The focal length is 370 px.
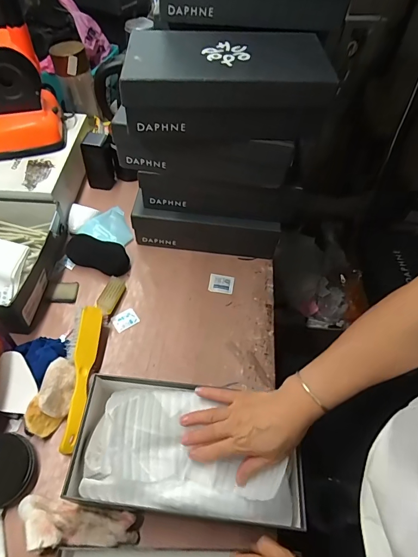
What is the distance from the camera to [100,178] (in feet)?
2.804

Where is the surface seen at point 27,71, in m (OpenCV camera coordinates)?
(-0.349, -0.398, 0.666)

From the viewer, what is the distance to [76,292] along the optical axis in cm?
70.5

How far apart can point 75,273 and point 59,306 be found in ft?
0.274

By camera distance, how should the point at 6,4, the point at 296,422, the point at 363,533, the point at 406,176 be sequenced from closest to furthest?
the point at 363,533, the point at 296,422, the point at 6,4, the point at 406,176

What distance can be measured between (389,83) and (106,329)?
846 millimetres

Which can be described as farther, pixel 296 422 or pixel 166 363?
pixel 166 363

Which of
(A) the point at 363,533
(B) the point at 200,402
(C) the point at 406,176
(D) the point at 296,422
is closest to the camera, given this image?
(A) the point at 363,533

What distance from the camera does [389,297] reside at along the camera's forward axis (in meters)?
0.425

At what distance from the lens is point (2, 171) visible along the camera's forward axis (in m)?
0.738

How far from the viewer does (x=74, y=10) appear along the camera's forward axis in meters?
0.946

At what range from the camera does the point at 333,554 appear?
403mm

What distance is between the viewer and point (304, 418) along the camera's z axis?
0.448m

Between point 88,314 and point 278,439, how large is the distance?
36.8cm

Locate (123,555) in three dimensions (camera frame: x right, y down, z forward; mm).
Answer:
(-112, 356, 486)

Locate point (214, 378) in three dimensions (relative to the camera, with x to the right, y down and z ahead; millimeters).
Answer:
(8, 169, 635)

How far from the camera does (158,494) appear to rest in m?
0.465

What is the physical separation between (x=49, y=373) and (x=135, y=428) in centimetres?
17.9

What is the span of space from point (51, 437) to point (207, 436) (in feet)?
0.833

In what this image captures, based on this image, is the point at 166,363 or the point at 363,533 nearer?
the point at 363,533

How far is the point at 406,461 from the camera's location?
31.6 cm

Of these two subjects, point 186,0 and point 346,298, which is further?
point 346,298

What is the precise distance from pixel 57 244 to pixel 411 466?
2.359ft
